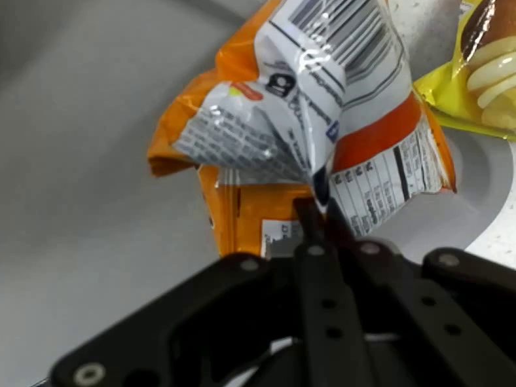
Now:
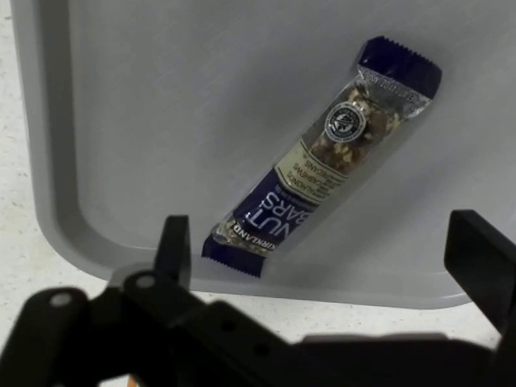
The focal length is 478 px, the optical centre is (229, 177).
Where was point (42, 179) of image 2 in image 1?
out of view
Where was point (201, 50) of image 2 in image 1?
[18, 302]
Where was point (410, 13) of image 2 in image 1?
hidden
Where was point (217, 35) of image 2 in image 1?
[31, 298]
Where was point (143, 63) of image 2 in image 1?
out of view
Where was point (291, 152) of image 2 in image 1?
hidden
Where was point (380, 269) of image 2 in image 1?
out of view
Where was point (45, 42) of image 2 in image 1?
out of view
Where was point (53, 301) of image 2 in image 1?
on the gripper
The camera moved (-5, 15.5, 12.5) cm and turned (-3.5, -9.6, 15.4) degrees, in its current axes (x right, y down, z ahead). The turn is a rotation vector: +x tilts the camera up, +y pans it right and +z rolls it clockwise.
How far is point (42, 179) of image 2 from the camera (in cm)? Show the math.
Same point in image 1: out of view, so can't triangulate
Depth ≈ 25.4 cm
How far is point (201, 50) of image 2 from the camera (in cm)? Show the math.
Same point in image 1: (18, 302)
Lens distortion: small
Corrected for the turn = (18, 302) rotated by (3.5, 9.6, -15.4) degrees = (143, 304)
Parallax in y = 304 − 50 = 254 px
Pixels from centre = 304 − 177 = 127 px
Depth = (focal length × move down − pixels from centre × move ahead) / parallax = (478 × 15.5 − 127 × 12.5) / 254 = (7409 − 1587.5) / 254 = 5821.5 / 254 = 22.9 cm
